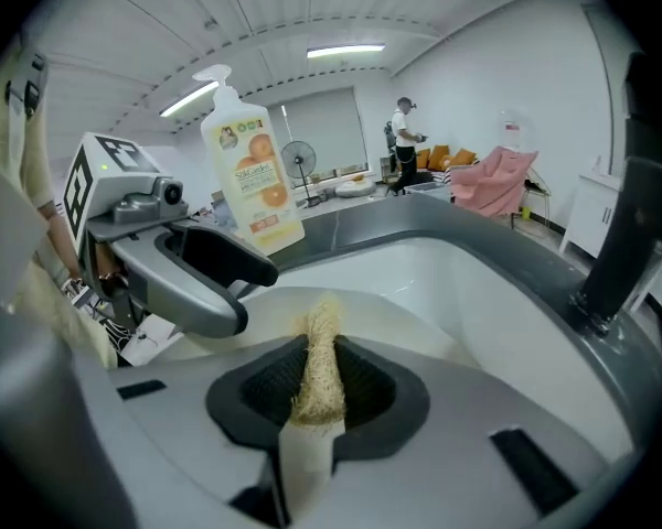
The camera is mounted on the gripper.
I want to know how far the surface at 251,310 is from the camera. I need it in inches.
About 5.3 inches.
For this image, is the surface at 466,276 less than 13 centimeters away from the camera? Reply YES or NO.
NO
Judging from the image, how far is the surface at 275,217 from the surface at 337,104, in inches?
About 189.5 inches apart.
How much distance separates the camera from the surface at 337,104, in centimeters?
Maybe 308.0 centimeters.
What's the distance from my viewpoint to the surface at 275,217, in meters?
It's about 0.235 meters away.
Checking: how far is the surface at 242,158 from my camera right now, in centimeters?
I'd say 17.9 centimeters.
